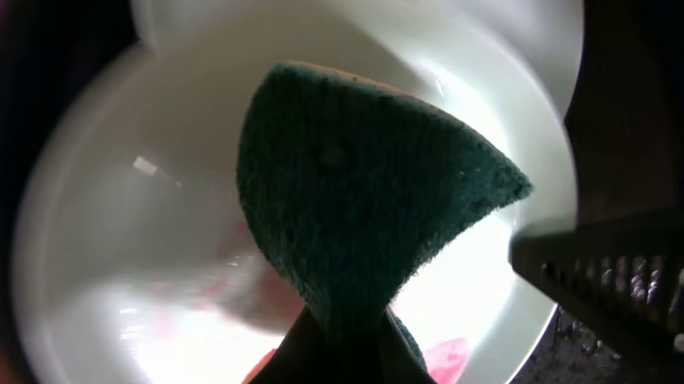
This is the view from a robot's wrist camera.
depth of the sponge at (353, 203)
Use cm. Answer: 7.5 cm
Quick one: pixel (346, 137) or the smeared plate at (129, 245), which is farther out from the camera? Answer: the smeared plate at (129, 245)
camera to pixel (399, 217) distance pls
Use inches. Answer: 3.0 in
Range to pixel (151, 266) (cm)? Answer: 11.1 cm
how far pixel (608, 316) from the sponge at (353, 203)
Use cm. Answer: 10.2 cm
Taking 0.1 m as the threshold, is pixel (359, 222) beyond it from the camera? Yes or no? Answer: no
